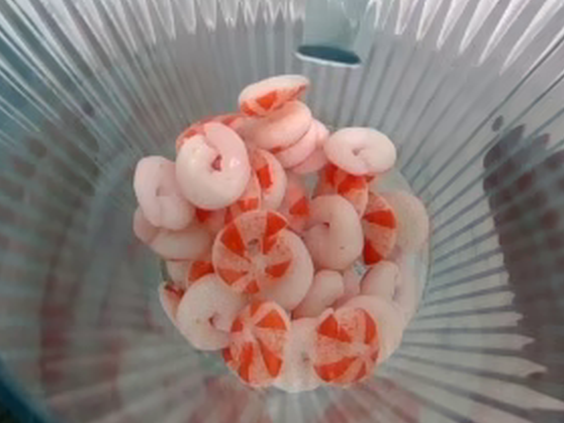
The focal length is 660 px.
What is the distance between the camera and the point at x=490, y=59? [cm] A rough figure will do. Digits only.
12
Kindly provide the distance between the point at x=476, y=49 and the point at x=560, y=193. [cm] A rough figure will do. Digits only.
3
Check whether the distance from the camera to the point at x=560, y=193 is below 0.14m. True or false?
True
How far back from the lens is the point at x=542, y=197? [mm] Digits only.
109
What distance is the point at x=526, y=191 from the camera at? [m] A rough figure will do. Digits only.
0.11
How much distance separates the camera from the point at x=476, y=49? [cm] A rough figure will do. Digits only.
12
